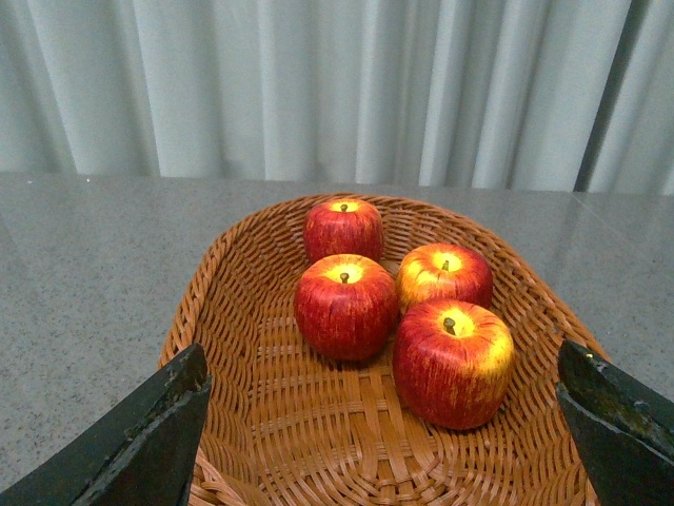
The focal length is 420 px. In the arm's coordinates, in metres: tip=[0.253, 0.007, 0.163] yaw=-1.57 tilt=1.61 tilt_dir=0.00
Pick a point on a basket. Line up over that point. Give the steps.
Basket: pixel (243, 274)
Spot straight below the gripper: below the image
Offset right in the image ≈ -0.079 m
Offset up in the image ≈ 0.218 m
Image right, in the arm's axes = (cos(yaw), sin(yaw)) = (cos(-1.57), sin(-1.57)) = (0.001, -1.000)
Image up, in the arm's axes = (-sin(yaw), cos(yaw)) = (1.000, 0.001)
Move = offset right × image right + offset up × image up = -0.079 × (0.001, -1.000) + 0.218 × (1.000, 0.001) = (0.218, 0.079) m
Target = tip + move = (0.253, 0.007) + (0.218, 0.079) = (0.471, 0.086) m
Length of the move = √(0.218² + 0.079²) = 0.232 m
Lined up before moving (within 0.02 m)? 0.232 ≥ 0.02, so no
